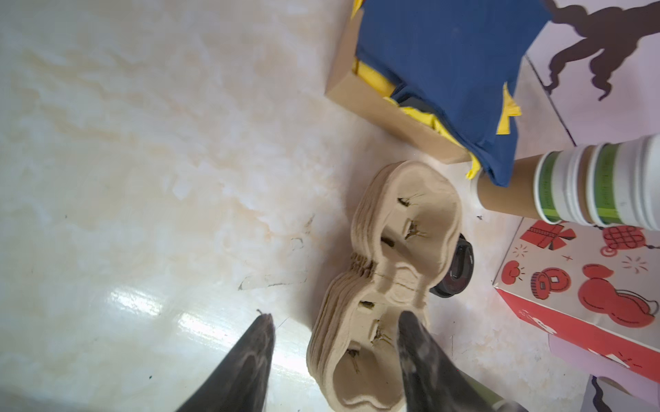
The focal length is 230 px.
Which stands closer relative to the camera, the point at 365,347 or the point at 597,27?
the point at 365,347

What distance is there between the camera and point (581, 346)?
33.1 centimetres

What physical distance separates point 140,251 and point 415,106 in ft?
0.90

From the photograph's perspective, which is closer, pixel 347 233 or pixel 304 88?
pixel 304 88

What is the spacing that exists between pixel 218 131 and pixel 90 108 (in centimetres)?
8.9

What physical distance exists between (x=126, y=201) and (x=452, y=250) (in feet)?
0.98

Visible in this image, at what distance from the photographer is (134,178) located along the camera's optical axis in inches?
7.45

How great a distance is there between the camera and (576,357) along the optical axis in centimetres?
44.5

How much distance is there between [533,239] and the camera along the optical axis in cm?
38.8

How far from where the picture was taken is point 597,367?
0.41 m

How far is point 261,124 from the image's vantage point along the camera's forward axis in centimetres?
23.0

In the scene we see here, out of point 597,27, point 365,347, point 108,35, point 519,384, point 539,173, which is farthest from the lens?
point 519,384

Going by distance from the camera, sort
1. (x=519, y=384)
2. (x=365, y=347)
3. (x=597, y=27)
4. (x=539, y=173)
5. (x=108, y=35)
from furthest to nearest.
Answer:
(x=519, y=384), (x=597, y=27), (x=539, y=173), (x=365, y=347), (x=108, y=35)

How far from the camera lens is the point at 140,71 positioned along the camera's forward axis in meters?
0.19

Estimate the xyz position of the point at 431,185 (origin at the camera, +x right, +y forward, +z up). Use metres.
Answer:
(0.097, 0.229, 0.009)

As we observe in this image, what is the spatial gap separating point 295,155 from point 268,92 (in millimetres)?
64

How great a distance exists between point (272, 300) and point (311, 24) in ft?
0.91

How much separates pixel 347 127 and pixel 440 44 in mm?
140

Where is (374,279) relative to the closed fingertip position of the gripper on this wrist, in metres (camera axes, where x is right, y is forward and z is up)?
(0.036, 0.104, -0.016)

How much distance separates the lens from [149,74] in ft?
0.63

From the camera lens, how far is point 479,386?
10.82 inches

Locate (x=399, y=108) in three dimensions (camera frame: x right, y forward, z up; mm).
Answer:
(65, 227, 80)

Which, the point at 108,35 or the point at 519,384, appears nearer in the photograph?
the point at 108,35

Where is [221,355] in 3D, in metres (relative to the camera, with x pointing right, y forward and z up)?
(-0.108, 0.220, -0.143)

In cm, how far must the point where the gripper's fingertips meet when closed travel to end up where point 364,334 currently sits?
17.1

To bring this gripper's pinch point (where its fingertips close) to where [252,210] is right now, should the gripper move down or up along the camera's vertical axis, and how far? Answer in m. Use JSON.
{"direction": "up", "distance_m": 0.038}

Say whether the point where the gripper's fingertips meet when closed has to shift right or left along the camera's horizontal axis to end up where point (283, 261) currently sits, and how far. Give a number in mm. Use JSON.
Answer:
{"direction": "left", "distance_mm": 52}
